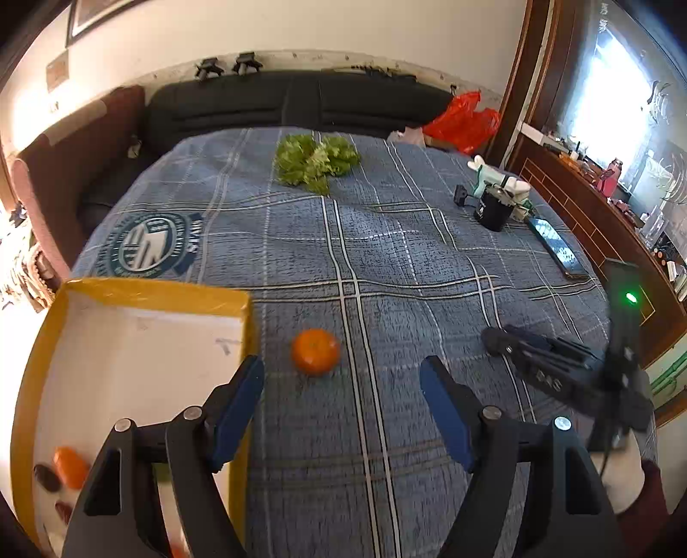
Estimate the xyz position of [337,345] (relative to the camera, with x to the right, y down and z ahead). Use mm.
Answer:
(-4, 42, 193)

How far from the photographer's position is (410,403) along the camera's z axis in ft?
0.614

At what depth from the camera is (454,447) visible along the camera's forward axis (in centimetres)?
6.6

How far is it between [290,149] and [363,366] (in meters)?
0.366

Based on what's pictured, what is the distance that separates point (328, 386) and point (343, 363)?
0.023 meters

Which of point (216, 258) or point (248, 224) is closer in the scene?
point (216, 258)

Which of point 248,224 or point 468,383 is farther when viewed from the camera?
point 248,224

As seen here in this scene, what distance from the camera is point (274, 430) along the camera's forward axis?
162 millimetres

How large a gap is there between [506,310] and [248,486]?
0.290 metres

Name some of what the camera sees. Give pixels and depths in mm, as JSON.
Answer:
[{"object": "white floor", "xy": [129, 335], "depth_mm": 179}]

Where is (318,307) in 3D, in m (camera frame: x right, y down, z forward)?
(-0.021, 0.017, 0.233)

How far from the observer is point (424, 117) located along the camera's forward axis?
1171 millimetres

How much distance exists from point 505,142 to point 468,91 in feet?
1.371

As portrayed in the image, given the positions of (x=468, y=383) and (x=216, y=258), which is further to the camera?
(x=216, y=258)

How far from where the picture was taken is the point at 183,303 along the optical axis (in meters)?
0.189

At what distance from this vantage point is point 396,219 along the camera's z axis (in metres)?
0.303

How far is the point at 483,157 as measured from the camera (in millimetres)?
1365

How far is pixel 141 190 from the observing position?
31.1cm
